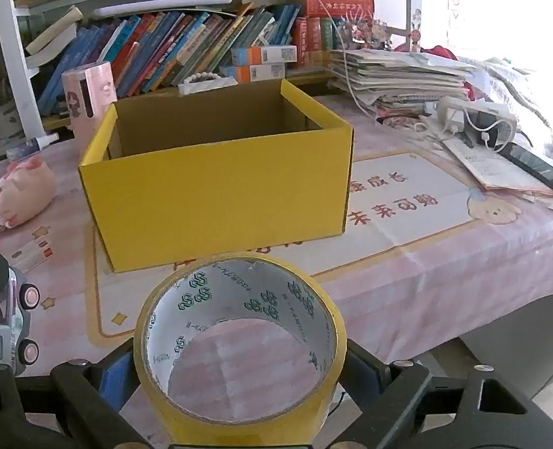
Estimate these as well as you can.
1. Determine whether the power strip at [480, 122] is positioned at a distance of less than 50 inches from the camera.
yes
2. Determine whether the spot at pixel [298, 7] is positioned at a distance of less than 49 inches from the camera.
yes
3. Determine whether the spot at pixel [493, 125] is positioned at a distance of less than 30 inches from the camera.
yes
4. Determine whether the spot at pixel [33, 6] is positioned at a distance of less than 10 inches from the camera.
no
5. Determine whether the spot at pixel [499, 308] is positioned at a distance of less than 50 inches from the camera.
yes
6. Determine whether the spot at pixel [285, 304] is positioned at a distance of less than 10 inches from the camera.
yes
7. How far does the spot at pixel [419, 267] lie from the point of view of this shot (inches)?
13.9 inches
